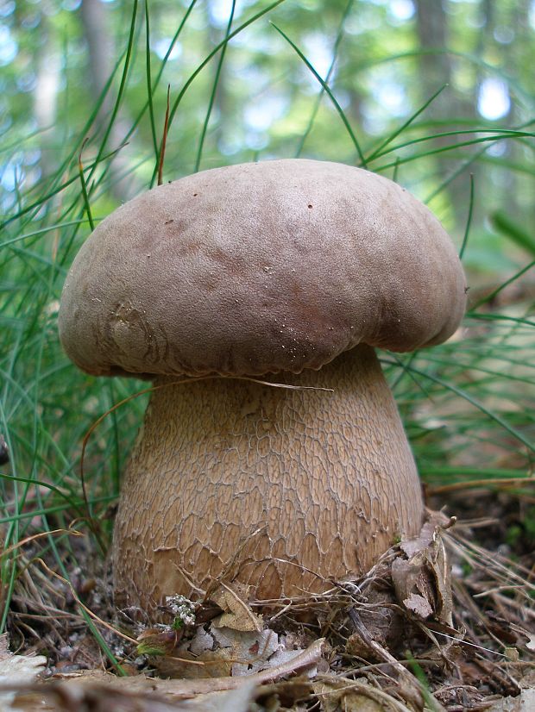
Please tell me the depth of the brown mushroom cap at (260, 273) as seen from the camera. Report lengths in centimeters. Answer in JSON.
Answer: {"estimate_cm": 20.2}
How wide is the thick mushroom stem at (266, 483), for grasping purposes, in centimeters? Answer in JSON.
Answer: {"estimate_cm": 8.9}
Please check if the mushroom at (263, 370)'s width goes beyond 20 cm. Answer in JSON.
Answer: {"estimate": false}
